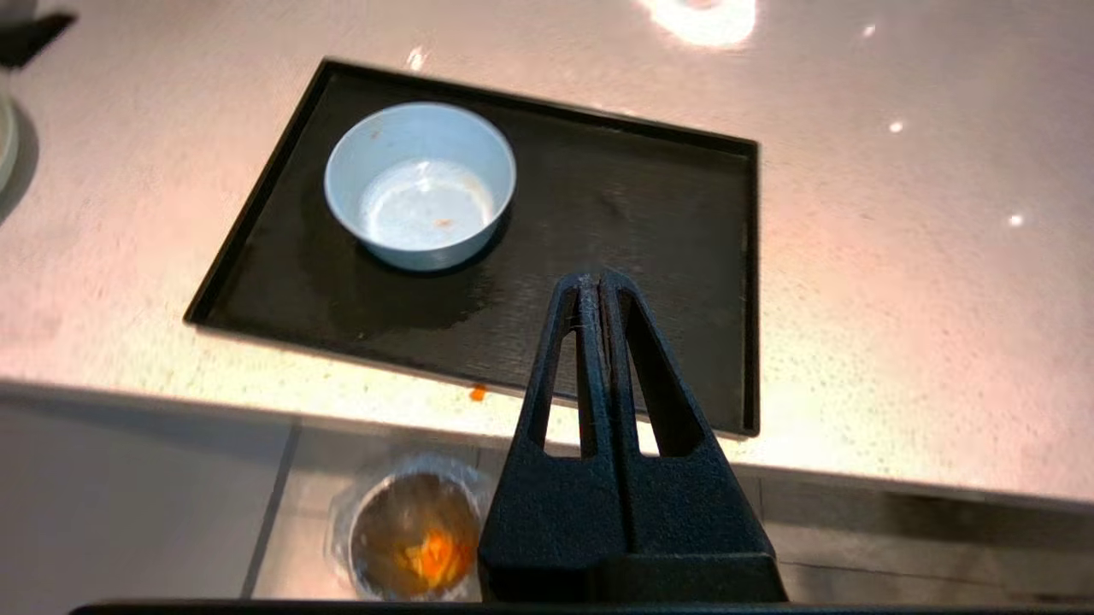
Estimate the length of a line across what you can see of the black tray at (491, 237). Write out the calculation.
Actual size ≈ 36.6 cm
Edge pixels: (252, 192), (757, 289)
Size in the image = √((757 − 252)² + (289 − 192)²) = 514 px
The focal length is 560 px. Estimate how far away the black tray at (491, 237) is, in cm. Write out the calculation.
Distance from the camera = focal length × actual size ÷ size in the image = 560 × 36.6 ÷ 514 = 39.9 cm
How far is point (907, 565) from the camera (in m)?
1.15
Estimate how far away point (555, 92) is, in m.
0.49
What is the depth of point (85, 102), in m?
0.43
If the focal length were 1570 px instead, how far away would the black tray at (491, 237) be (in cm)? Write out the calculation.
Distance from the camera = focal length × actual size ÷ size in the image = 1570 × 36.6 ÷ 514 = 111.8 cm
